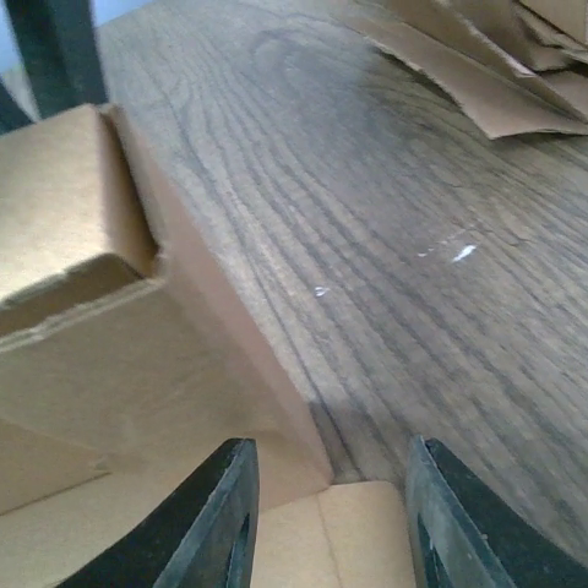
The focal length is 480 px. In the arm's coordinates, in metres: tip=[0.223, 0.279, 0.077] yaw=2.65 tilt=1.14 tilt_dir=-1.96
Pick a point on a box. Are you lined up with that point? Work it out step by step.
Box: at (101, 355)
Going straight down, the gripper lands at: (380, 543)
Gap right in the image ≈ -0.022 m
Gap up in the image ≈ 0.002 m
Image right, in the arm's axes = (cos(yaw), sin(yaw)) = (cos(2.65), sin(2.65)) = (-0.882, 0.472)
Image up, in the arm's axes = (-sin(yaw), cos(yaw)) = (-0.472, -0.882)
Move = gap right × image right + gap up × image up = -0.022 × (-0.882, 0.472) + 0.002 × (-0.472, -0.882) = (0.018, -0.012) m
New position = tip + move = (0.223, 0.279) + (0.018, -0.012) = (0.241, 0.267) m
Distance to move = √(0.018² + (-0.012)²) = 0.022 m
Lined up (within 0.02 m)? 0.022 ≥ 0.02, so no
